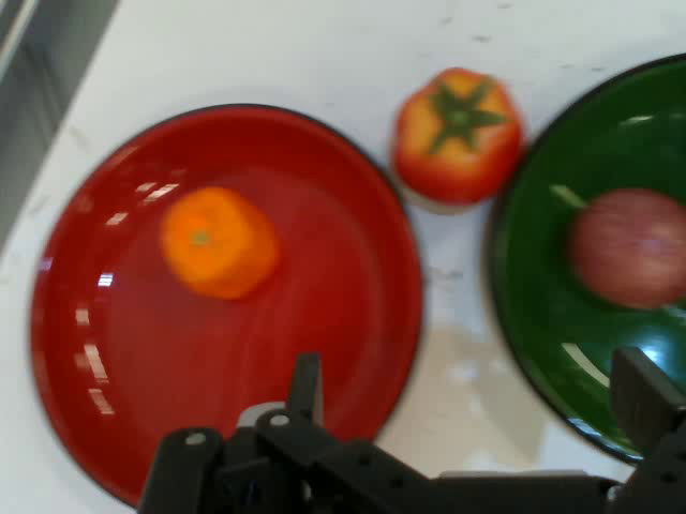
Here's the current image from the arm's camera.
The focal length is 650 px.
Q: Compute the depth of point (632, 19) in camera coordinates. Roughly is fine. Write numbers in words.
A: Forty centimetres.
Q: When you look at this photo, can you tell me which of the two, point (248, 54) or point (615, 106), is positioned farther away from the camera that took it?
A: Point (248, 54).
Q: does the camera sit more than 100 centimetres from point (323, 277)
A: Nope.
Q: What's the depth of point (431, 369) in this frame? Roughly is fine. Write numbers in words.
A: Thirty-eight centimetres.
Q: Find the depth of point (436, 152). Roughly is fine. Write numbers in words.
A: Thirty-five centimetres.
